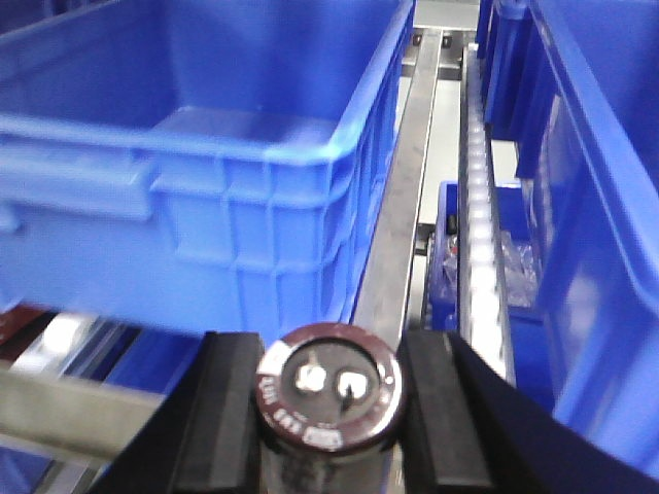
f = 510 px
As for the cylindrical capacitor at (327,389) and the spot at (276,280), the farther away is the spot at (276,280).
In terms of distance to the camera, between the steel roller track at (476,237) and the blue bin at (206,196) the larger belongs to the steel roller track.
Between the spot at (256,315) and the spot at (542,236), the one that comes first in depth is the spot at (256,315).
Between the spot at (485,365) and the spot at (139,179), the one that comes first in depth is the spot at (485,365).
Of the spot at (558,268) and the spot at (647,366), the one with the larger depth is the spot at (558,268).
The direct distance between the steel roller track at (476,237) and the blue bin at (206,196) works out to thirty-one centimetres.
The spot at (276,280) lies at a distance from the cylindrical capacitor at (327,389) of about twenty-three centimetres.
